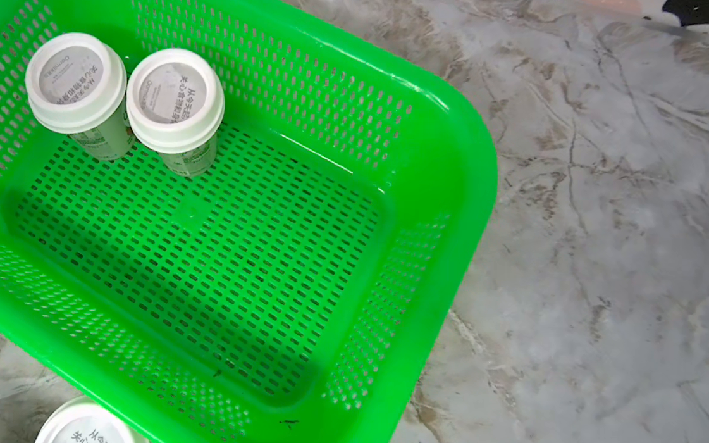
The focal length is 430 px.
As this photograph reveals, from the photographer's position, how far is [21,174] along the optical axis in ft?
1.02

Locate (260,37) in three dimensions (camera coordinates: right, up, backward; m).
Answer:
(-0.071, 0.125, -0.313)

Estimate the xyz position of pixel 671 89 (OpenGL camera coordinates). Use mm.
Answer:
(265, 105, -462)

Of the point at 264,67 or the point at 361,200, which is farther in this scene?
the point at 361,200

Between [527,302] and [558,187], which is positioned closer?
[527,302]

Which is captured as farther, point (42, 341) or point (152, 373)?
point (152, 373)

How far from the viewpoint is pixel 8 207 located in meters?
0.30

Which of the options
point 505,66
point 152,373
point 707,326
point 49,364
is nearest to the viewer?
point 49,364

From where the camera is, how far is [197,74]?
0.952ft

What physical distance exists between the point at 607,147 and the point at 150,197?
0.39m

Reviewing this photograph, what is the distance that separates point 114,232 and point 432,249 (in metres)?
0.25

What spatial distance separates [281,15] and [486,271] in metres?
0.24

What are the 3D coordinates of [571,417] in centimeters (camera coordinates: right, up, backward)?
(15.2, -13.5, -35.2)

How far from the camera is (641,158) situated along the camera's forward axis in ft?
1.42

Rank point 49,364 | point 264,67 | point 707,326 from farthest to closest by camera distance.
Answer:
point 707,326 → point 264,67 → point 49,364

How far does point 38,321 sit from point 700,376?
1.524 ft

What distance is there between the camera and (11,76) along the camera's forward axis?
0.926 feet

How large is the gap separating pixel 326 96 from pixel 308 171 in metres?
0.06

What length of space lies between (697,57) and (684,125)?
0.227ft

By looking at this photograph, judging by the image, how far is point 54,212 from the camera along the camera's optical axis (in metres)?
0.31

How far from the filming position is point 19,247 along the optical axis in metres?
0.29

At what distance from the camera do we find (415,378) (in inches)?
9.45

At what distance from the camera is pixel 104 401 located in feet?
0.66
